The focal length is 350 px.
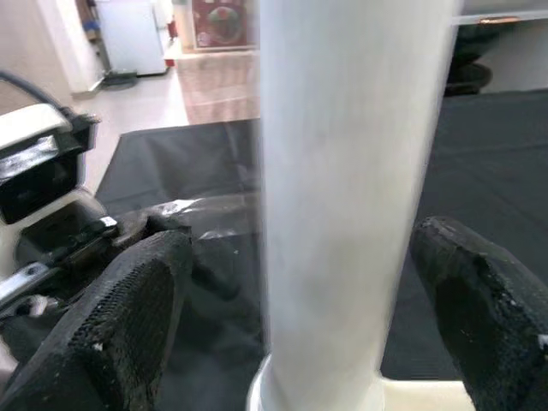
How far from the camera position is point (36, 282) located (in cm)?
16.7

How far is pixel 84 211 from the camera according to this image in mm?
199

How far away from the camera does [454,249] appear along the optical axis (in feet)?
0.258

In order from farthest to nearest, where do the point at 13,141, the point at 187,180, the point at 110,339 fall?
1. the point at 187,180
2. the point at 13,141
3. the point at 110,339

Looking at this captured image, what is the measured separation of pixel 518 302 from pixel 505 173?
14.70 inches

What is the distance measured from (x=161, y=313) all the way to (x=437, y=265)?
0.065 metres

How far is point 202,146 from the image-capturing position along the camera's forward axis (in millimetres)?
469

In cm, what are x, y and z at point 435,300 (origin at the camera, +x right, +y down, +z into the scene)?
(3.9, 2.4, 8.5)

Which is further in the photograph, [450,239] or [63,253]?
[63,253]

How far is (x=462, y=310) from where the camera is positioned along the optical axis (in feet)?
0.243

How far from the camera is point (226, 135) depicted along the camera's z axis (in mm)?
492

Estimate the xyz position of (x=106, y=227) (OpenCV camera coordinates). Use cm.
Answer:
(-9.8, 1.4, 19.9)

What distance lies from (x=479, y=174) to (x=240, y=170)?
0.264m

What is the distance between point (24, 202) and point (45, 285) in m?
0.042

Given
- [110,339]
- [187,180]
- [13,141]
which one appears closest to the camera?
[110,339]

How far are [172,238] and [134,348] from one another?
33mm

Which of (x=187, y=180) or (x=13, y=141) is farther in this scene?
(x=187, y=180)

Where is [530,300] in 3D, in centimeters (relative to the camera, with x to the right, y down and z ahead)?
(4.4, 1.7, 6.0)

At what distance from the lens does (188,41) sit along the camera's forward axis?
85.9cm

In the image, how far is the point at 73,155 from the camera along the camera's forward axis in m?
0.171

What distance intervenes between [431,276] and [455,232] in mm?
12

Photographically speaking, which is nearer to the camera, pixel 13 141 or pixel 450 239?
pixel 450 239

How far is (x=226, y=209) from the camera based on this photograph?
342 mm
